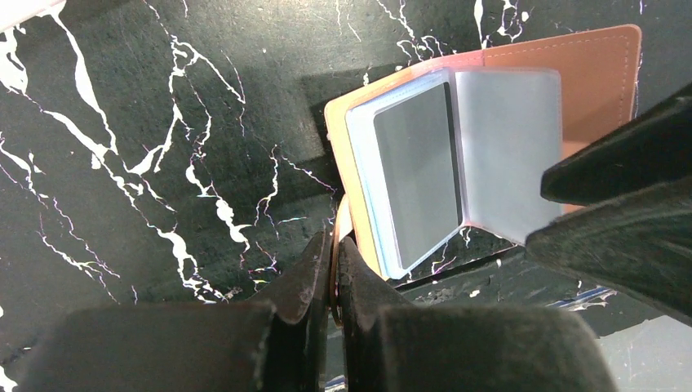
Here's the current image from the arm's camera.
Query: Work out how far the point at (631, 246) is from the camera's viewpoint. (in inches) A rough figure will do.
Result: 4 inches.
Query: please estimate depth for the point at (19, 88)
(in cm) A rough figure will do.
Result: 15 centimeters.
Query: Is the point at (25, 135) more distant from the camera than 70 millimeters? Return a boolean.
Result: True
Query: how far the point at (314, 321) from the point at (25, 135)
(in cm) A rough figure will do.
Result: 18 centimeters.
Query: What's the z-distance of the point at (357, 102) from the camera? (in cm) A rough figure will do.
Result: 17 centimeters.
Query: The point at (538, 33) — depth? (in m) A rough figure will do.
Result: 0.19 meters.
